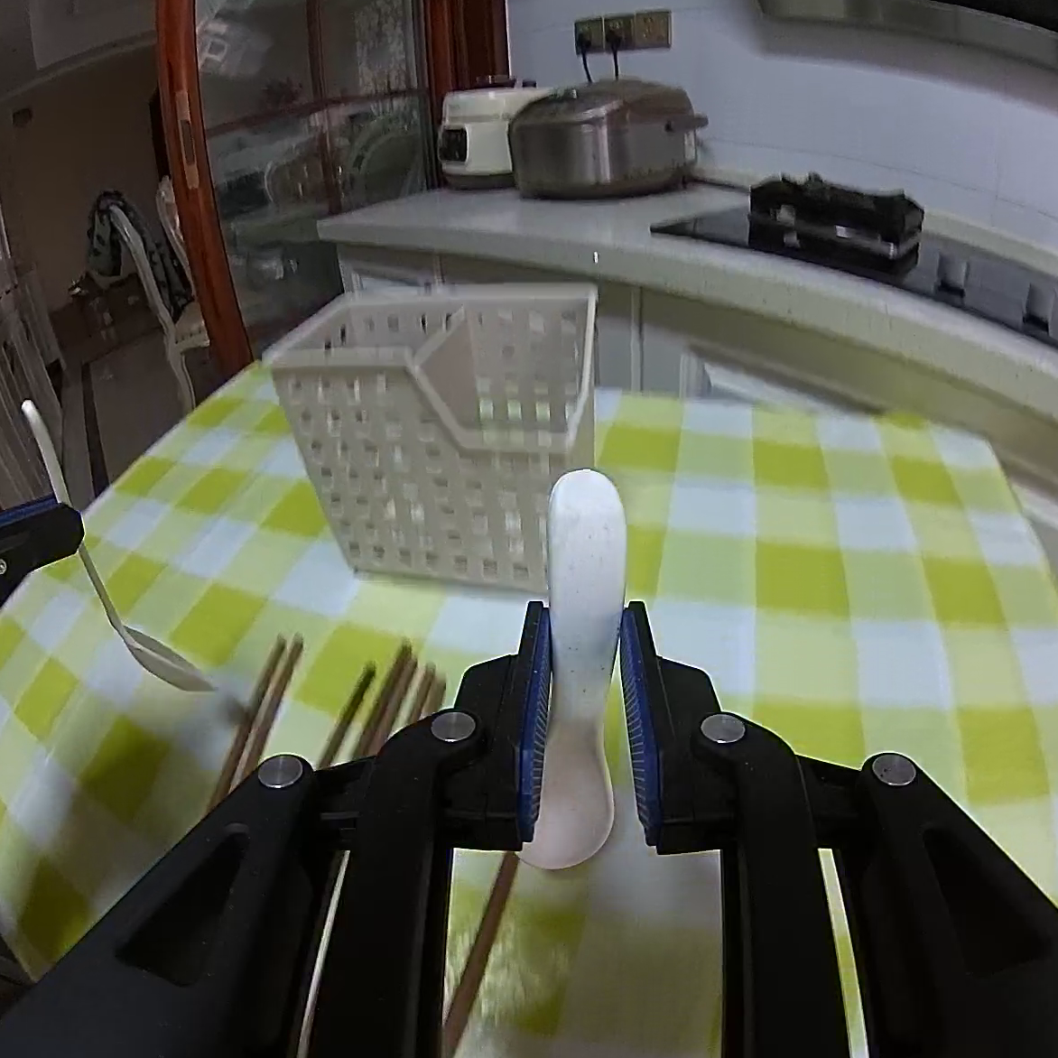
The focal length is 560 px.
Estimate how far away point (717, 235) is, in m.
0.580
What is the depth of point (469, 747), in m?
0.074
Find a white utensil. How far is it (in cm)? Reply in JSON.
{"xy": [583, 522], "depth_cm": 11.5}
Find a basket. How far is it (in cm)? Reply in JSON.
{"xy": [438, 412], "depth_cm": 23.2}
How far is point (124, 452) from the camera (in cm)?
194.7
